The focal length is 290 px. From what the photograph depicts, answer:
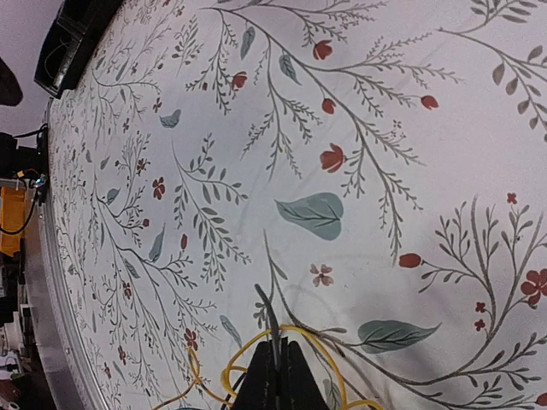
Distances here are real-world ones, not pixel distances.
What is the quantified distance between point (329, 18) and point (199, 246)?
0.473ft

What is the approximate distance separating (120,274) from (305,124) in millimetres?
202

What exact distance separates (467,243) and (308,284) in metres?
0.068

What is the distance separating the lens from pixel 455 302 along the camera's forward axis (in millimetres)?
87

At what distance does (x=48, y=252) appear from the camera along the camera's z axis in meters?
0.409

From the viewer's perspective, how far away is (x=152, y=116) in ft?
0.692

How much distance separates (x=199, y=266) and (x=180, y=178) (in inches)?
2.25

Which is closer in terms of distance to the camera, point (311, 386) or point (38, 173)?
point (311, 386)

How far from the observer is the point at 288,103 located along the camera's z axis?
13.6cm

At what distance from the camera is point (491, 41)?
0.267 ft

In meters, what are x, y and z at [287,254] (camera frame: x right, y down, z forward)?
(0.006, 0.023, 0.130)

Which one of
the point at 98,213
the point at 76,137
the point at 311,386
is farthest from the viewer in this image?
the point at 76,137

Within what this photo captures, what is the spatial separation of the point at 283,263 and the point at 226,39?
144 mm

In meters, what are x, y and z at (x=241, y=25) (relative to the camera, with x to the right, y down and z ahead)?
(-0.021, -0.113, 0.161)

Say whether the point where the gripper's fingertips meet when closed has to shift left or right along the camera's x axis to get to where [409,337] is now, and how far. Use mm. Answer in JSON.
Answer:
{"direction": "right", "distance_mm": 50}

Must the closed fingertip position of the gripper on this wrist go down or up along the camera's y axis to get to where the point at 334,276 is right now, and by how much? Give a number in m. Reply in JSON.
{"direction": "up", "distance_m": 0.022}

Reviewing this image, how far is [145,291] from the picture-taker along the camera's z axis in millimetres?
199

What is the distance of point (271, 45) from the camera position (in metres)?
0.145

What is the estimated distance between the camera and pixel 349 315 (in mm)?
111

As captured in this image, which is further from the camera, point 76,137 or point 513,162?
point 76,137

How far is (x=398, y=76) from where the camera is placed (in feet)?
0.345

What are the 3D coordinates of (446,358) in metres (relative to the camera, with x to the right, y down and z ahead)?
(0.065, 0.058, 0.086)

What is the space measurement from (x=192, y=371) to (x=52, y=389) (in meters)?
0.709

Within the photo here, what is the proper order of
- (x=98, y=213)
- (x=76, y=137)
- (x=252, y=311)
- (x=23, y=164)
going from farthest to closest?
(x=23, y=164)
(x=76, y=137)
(x=98, y=213)
(x=252, y=311)

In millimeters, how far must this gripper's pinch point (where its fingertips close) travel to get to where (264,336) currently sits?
43

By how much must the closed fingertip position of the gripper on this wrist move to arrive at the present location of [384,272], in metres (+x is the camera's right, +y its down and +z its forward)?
(0.041, -0.025, 0.011)

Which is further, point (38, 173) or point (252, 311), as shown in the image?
point (38, 173)
